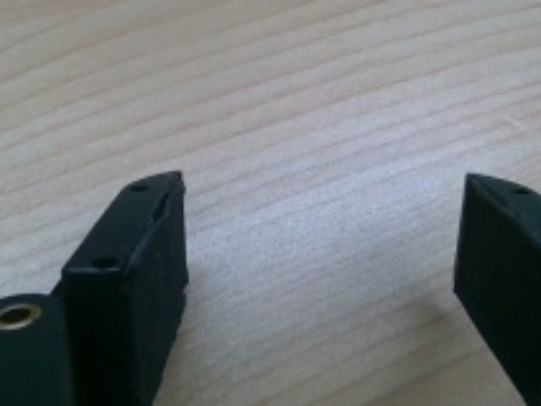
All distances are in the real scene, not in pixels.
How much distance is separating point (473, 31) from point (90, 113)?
0.106 meters

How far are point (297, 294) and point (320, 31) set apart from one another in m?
0.076

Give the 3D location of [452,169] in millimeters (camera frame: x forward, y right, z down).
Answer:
(129, 43, -8)

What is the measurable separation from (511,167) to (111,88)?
9.8cm

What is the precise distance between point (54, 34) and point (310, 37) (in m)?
0.068

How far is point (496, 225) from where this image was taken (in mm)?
83

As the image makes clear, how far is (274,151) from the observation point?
12.9cm

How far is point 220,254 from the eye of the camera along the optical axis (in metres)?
0.115

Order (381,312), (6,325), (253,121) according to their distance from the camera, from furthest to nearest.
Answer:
(253,121) → (381,312) → (6,325)

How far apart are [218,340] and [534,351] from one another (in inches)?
2.18

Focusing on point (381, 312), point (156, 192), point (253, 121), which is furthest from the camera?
point (253, 121)

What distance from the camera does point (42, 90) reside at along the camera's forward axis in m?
0.134

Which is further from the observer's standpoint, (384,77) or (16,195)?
(384,77)

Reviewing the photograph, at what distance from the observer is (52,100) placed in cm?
13.2

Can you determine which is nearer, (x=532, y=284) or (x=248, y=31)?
(x=532, y=284)

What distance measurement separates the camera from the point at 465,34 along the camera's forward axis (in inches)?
6.04

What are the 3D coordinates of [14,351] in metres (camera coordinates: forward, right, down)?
(0.061, -0.028, 0.016)

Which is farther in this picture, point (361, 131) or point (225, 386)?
point (361, 131)

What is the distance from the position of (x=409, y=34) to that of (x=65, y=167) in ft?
0.319

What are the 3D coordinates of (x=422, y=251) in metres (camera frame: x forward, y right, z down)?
(0.118, 0.032, 0.010)

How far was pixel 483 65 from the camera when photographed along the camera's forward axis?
14.8 cm

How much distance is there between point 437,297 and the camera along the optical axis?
0.113 m

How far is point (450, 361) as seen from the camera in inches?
4.19
